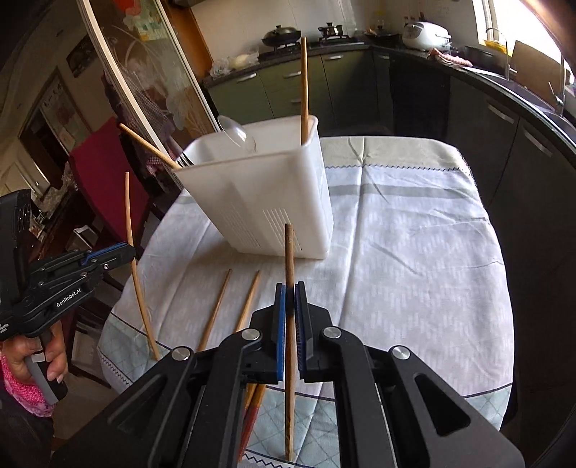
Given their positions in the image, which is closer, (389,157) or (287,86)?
(389,157)

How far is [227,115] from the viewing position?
1.511m

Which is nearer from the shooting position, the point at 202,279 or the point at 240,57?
the point at 202,279

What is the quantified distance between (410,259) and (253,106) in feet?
5.473

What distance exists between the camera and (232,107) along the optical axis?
146.3cm

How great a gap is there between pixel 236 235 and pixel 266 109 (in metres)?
1.594

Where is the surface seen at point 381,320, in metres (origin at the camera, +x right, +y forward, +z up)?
(0.100, 0.205, -0.086)

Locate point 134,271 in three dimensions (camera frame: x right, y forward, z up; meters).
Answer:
(-0.168, 0.202, -0.038)

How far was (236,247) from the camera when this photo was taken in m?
0.301

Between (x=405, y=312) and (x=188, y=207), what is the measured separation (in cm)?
42.2

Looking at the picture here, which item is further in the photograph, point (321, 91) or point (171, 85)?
point (321, 91)

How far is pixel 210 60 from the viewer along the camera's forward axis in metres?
1.462

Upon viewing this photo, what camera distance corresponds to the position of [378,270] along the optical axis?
23.9 cm

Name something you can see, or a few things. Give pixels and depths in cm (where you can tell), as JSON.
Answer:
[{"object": "basket", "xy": [259, 202], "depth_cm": 20.1}, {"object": "darker chopstick", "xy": [289, 252]}]

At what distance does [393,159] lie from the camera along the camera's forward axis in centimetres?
34.7

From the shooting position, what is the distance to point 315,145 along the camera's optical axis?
0.169 metres

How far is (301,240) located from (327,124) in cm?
171.7

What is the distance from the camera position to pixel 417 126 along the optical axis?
104.0 centimetres
